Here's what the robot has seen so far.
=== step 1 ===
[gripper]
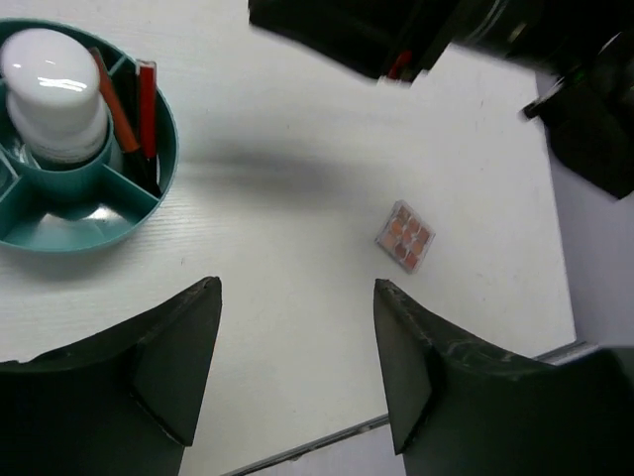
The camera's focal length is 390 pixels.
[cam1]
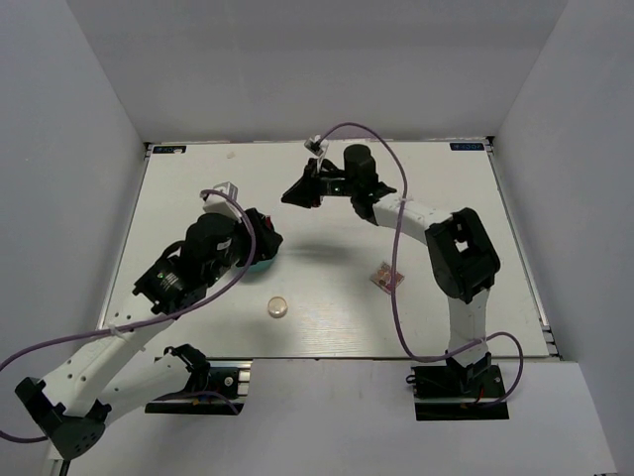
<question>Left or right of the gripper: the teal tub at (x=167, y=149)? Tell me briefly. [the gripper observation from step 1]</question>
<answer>Left, that's it.</answer>
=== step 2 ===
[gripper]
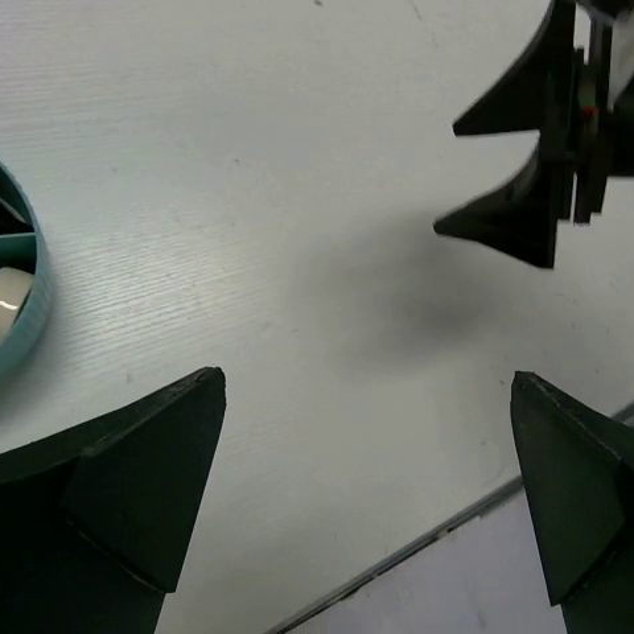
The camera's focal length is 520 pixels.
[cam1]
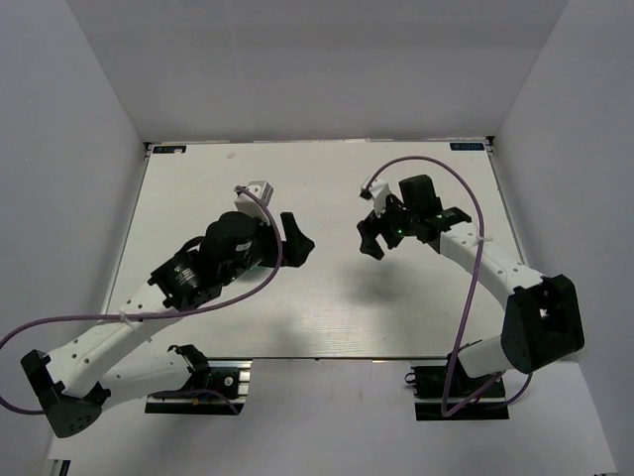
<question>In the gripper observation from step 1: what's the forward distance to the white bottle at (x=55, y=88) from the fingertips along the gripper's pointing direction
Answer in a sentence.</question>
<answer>It's 2.8 inches.</answer>
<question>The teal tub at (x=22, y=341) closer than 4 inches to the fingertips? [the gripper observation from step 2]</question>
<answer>No</answer>
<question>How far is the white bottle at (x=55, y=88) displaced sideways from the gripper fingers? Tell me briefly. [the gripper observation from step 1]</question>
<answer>Roughly 4.1 inches left.</answer>
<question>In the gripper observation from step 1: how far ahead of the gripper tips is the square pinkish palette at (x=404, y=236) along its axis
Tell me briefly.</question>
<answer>9.4 inches more.</answer>
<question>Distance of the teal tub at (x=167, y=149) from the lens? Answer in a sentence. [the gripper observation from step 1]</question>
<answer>I'd estimate 11.4 inches.</answer>
